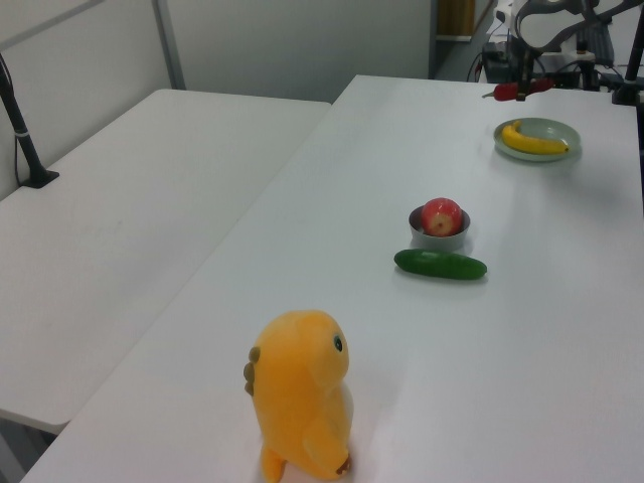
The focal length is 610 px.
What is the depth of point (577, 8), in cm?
108.0
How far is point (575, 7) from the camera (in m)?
1.081
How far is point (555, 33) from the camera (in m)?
1.136
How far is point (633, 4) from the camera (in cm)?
101.8
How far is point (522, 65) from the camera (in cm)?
136.8
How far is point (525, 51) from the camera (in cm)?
133.8
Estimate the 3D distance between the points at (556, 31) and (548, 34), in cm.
1.6
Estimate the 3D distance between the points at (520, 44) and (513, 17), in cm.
6.5
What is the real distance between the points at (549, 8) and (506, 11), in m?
0.214
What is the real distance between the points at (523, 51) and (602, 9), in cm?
29.2
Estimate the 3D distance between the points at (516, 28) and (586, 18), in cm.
23.5
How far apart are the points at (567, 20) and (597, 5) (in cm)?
6.2
